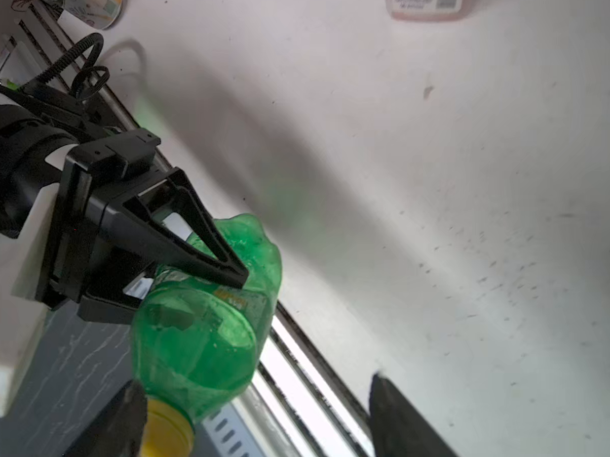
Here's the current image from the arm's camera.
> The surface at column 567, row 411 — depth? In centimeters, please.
26.9 centimeters
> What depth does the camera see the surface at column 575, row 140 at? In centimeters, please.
27.2 centimeters
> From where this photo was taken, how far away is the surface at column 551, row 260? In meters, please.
0.274 meters
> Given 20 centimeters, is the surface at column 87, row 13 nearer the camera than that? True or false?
False
